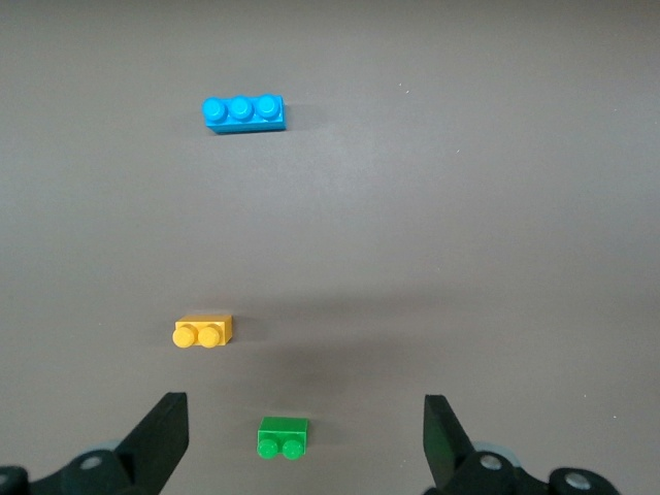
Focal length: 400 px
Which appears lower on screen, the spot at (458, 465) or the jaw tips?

The spot at (458, 465).

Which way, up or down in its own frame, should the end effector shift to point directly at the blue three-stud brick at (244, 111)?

Up.

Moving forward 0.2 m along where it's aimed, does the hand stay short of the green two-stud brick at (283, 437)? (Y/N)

Y.

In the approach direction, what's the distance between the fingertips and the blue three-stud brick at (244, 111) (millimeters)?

About 320 mm.

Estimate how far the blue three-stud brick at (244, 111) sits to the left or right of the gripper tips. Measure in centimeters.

9.3 cm left.

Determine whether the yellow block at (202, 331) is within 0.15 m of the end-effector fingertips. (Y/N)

N.

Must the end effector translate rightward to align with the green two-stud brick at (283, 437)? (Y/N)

N.

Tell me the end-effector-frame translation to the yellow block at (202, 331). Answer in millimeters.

149 mm left, 63 mm down and 317 mm forward.

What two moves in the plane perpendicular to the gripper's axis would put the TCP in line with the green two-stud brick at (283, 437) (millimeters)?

55 mm left and 208 mm down.

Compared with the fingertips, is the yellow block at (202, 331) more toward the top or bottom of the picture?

Top.

